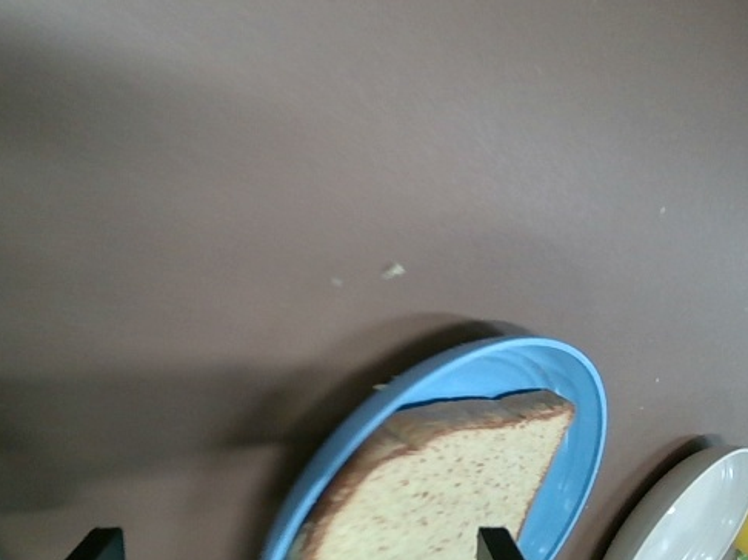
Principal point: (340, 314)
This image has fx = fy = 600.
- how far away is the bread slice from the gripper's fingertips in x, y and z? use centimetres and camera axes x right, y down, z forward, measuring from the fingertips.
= (2.9, 3.5, 8.3)
